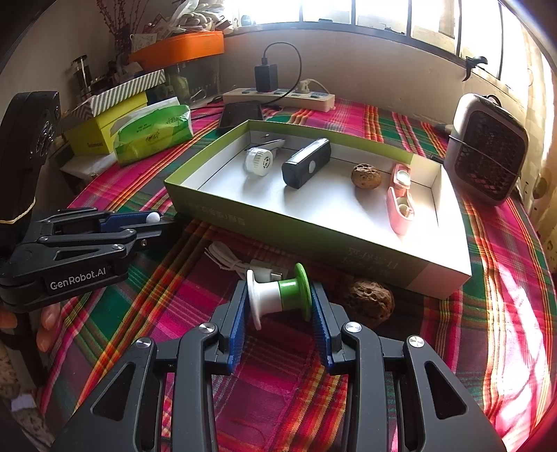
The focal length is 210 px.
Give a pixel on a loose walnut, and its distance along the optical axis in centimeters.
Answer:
(369, 299), 10.0 centimeters

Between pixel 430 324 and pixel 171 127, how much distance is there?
0.37m

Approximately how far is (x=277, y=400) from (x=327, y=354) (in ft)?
0.17

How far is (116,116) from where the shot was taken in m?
0.30

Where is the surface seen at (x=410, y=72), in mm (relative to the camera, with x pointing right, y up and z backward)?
(322, 390, -328)

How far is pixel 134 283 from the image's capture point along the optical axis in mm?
138

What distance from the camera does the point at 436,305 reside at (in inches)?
4.54

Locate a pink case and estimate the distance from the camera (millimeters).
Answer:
[400,202], 167 millimeters

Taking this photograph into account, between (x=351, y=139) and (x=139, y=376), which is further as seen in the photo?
(x=351, y=139)

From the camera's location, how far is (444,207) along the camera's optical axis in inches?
6.15

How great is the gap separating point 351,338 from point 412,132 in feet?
1.38

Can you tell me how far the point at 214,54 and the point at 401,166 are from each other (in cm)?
56.0

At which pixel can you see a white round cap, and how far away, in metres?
(258, 162), 0.195 metres

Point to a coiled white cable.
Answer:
(230,261)

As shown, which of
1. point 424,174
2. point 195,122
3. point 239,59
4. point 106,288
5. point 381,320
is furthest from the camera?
point 239,59

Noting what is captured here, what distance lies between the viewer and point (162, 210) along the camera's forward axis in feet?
0.62

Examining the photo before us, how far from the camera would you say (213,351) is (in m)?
0.07

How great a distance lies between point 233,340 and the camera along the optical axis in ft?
0.24

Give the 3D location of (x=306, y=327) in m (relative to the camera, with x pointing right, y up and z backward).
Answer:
(0.018, -0.055, -0.118)

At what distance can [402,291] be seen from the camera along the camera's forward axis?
0.13m

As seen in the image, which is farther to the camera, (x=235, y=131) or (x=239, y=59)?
(x=239, y=59)
